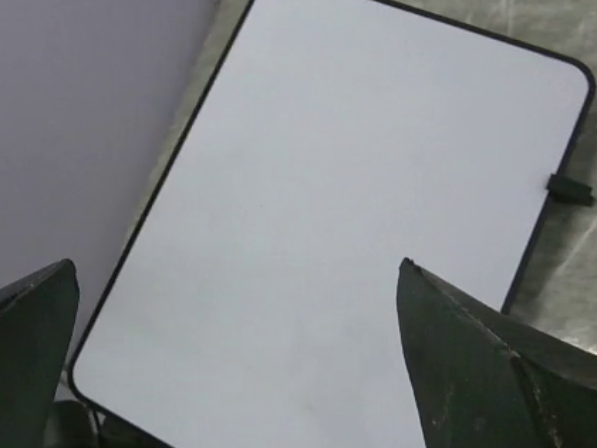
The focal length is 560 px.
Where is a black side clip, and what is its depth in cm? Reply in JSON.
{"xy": [566, 189], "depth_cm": 41.6}
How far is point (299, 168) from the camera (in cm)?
46.2
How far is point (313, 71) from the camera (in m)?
0.48
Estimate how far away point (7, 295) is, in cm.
11.6
